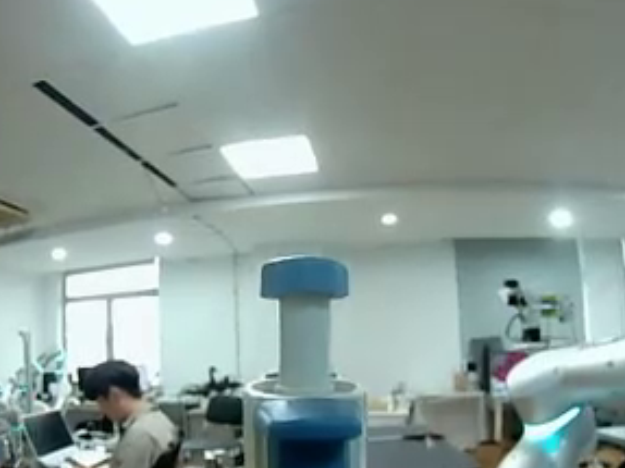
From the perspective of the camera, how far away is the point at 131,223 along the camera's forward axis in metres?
4.174

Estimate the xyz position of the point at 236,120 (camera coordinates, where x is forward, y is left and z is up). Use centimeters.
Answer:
(278.8, 45.9, 71.3)

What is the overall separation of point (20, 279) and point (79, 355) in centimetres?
132.4

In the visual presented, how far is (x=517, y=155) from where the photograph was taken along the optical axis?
10.899 feet

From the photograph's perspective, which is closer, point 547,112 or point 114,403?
point 114,403

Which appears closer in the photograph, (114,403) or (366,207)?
(114,403)

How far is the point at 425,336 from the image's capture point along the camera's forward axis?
514.0cm

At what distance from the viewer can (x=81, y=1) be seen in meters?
1.562

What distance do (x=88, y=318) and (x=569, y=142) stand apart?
5.642 meters

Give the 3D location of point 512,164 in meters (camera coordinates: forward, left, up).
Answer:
(3.491, -1.598, 0.623)

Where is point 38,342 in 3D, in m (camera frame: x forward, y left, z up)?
(5.343, 3.711, -1.297)

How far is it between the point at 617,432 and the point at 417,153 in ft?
7.645

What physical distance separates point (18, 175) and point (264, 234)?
268.2 centimetres

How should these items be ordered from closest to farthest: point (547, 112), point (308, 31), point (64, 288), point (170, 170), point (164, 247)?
1. point (308, 31)
2. point (547, 112)
3. point (170, 170)
4. point (164, 247)
5. point (64, 288)

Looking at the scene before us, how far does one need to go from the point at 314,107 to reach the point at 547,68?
1.359 m

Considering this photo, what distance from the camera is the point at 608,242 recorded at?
17.183ft

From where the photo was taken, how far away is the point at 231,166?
3349 mm

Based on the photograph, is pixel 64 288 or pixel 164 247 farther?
pixel 64 288

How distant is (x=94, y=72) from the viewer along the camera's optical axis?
6.788ft

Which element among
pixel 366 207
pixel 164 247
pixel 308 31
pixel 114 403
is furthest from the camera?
pixel 164 247

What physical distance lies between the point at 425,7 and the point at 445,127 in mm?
1217

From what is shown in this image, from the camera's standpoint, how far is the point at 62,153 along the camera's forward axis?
110.80 inches

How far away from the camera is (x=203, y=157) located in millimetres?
3249
